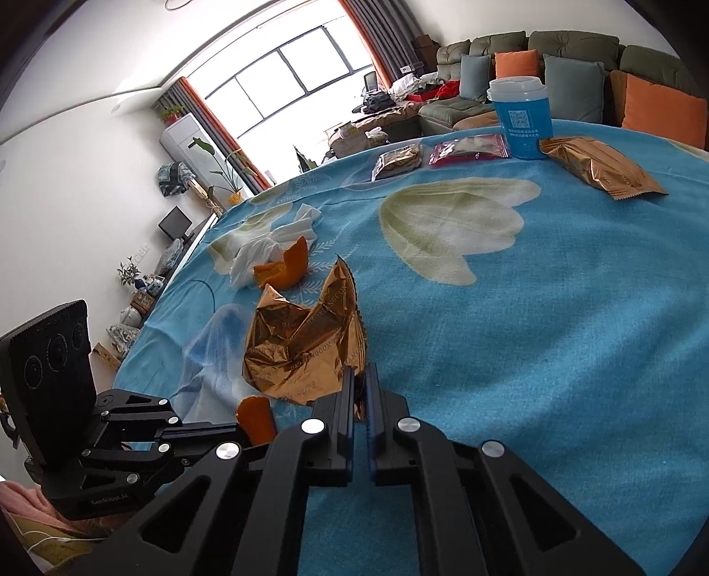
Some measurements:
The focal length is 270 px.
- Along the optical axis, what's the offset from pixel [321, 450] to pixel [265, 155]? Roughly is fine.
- 4.00 m
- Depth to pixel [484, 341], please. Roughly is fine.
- 0.11 m
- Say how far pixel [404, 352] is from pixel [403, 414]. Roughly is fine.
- 0.05 m
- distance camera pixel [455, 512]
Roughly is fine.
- 0.04 m
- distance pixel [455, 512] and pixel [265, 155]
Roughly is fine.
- 5.12 m
